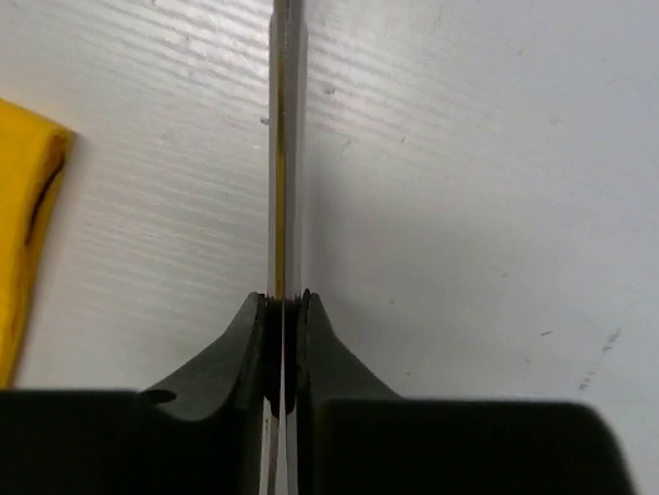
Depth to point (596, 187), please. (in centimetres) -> About 16.8 centimetres from the camera.
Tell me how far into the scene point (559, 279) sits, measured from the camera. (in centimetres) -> Point (559, 279) sits about 17.4 centimetres away.
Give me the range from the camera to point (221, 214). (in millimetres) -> That's 164 millimetres.
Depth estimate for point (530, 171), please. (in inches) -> I'd say 6.5 inches.
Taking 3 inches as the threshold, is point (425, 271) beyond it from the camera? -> yes
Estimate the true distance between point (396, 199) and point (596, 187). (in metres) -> That's roughly 0.067 metres.
